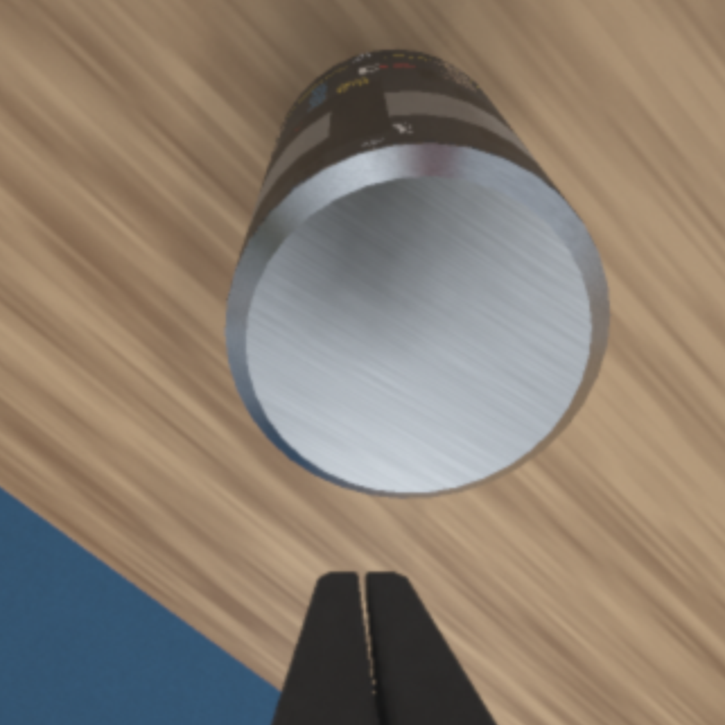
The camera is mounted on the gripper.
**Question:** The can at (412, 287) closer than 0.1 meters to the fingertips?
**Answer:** yes

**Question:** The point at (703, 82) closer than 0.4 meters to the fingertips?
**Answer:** yes

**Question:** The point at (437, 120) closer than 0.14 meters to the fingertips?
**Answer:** yes

